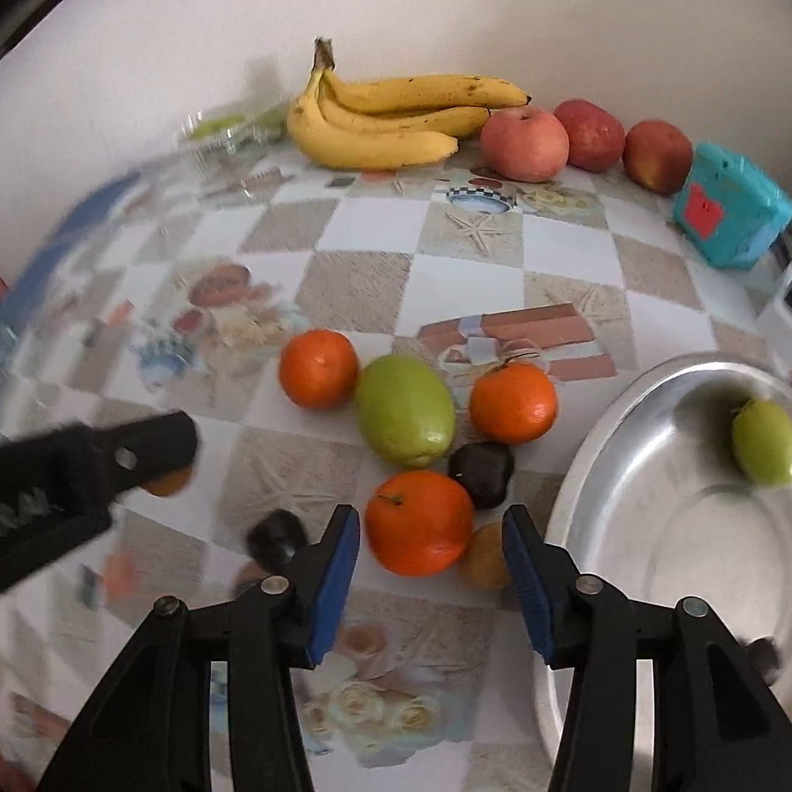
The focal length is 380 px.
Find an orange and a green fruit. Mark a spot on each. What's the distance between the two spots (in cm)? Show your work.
Orange: pixel (421, 515), depth ≈ 11.8 cm
Green fruit: pixel (404, 405), depth ≈ 13.7 cm
Offset across the image ≈ 3.7 cm
Depth offset = 13.7 − 11.8 = 1.9 cm
Straight-line distance = √(offset across the image² + depth offset²) = √(3.7² + 1.9²) = 4.2 cm
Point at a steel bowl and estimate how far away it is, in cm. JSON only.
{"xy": [658, 510], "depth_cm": 14.6}
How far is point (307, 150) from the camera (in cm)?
25.2
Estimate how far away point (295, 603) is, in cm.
7.2
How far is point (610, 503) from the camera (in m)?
0.145
